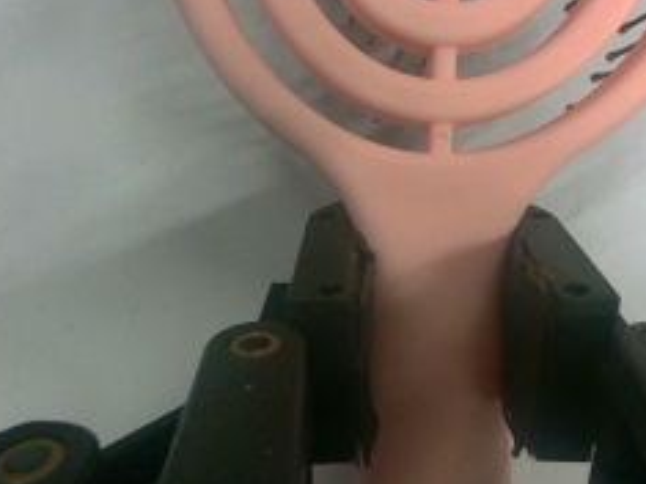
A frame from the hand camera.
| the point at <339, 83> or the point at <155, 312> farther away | The point at <155, 312>. |
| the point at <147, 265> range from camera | 0.119 m. |
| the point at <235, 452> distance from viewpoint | 0.051 m. |
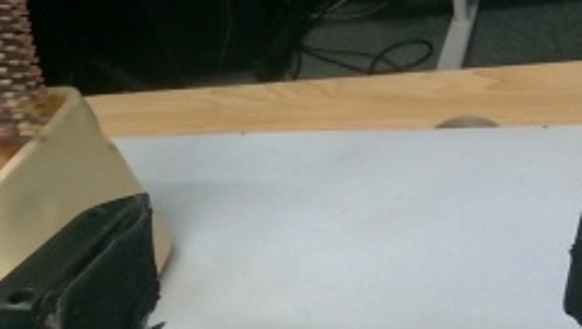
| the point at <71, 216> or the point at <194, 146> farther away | The point at <194, 146>. |
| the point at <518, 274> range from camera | 0.230 m. |
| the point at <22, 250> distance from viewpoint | 0.214 m. |
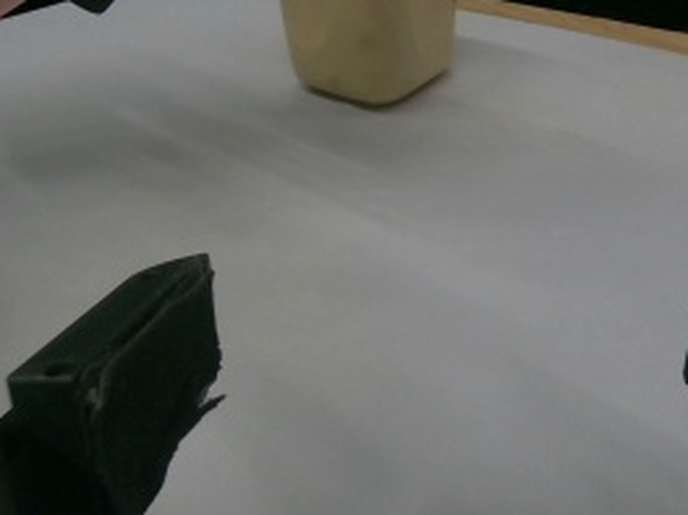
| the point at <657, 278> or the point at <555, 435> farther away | The point at <657, 278>. |
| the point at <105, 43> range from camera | 0.462 m. |
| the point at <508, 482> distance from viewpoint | 0.154 m. |
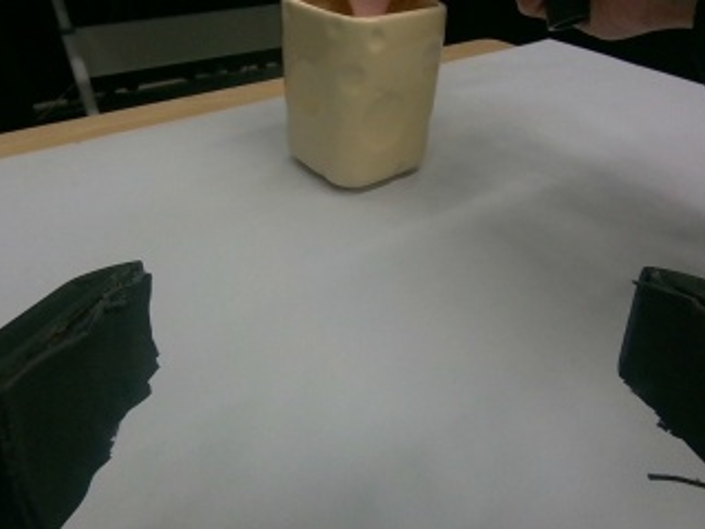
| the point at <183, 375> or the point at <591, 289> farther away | The point at <591, 289>. |
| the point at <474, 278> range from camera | 0.267 m. |
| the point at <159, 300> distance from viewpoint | 0.243 m. |
